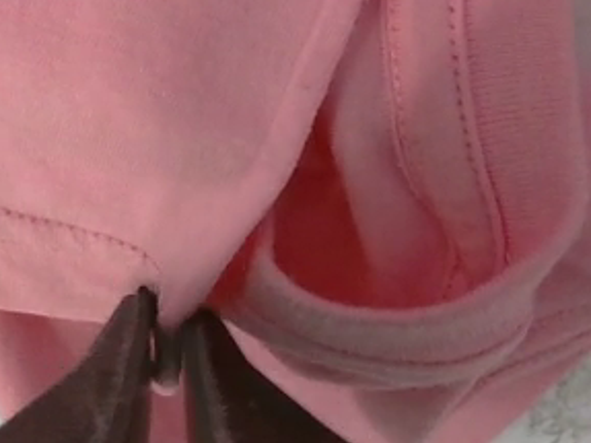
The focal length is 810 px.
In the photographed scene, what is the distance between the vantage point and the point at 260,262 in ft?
0.41

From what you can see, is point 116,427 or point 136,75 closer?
point 116,427

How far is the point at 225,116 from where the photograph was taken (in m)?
0.12

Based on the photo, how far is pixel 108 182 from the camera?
4.87 inches

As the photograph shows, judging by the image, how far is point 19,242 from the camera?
0.438 feet

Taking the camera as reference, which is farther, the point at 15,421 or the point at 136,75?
the point at 136,75

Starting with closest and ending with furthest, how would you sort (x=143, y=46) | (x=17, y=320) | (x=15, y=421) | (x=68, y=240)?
(x=15, y=421), (x=143, y=46), (x=68, y=240), (x=17, y=320)

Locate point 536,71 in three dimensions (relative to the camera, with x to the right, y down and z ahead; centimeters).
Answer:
(3.1, -2.0, 11.1)

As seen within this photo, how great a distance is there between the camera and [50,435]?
0.270ft

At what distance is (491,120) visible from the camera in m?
0.11

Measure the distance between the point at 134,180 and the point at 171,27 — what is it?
0.03 meters

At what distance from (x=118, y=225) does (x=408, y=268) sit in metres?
0.05

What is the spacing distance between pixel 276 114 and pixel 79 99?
29 millimetres

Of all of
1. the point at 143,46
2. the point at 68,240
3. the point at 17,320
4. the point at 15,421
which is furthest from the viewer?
the point at 17,320

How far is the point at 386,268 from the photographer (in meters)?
0.13

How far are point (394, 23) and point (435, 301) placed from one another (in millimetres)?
43

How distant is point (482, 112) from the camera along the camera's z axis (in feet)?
0.37

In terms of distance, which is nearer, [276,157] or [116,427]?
[116,427]

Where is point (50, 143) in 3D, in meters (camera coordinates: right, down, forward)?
(-0.038, -0.012, 0.121)

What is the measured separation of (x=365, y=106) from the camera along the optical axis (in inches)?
4.64

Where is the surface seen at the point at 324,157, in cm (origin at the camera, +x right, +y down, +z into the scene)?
(0.4, -1.0, 12.6)
